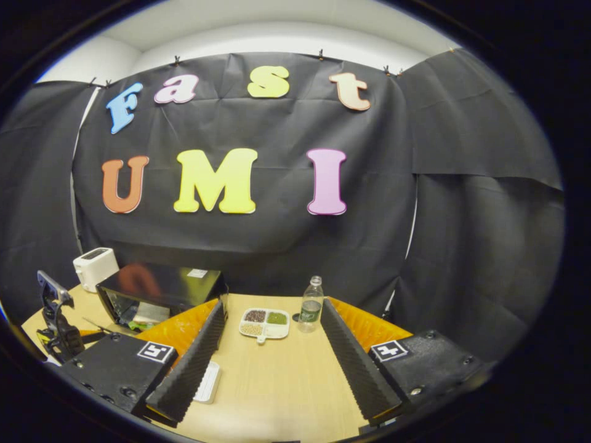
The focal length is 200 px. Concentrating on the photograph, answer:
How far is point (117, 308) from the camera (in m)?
0.338

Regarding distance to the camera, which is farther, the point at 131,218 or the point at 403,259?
the point at 403,259

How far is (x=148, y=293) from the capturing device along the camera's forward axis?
356mm

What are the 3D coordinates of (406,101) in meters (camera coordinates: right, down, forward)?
(0.634, -0.725, 0.735)

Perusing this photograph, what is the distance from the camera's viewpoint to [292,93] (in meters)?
0.710

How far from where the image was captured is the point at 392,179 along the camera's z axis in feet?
2.614

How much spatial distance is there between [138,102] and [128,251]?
0.891 m

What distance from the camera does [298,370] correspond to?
1.195ft

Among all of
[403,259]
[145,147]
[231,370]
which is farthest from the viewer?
[403,259]

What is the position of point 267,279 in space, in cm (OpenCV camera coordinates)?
(-11.3, 27.4, 78.9)

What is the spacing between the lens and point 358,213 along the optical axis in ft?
2.629

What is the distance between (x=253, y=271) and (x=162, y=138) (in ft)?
2.564

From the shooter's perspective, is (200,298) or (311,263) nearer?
(200,298)

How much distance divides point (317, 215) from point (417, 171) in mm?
540

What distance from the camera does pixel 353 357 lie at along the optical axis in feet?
0.245

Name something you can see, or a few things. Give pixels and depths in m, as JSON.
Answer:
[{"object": "snack dish", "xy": [261, 323], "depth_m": 0.574}]

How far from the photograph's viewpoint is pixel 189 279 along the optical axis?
0.483 m

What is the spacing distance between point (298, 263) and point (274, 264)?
96 mm
